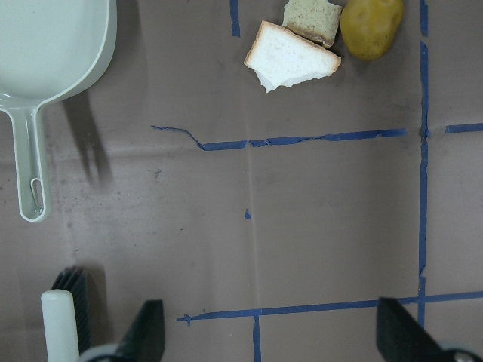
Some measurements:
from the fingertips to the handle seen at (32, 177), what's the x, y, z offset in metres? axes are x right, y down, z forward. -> -0.244, -0.061, 0.227
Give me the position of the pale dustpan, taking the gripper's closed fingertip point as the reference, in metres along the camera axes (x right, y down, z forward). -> -0.245, -0.232, 0.277
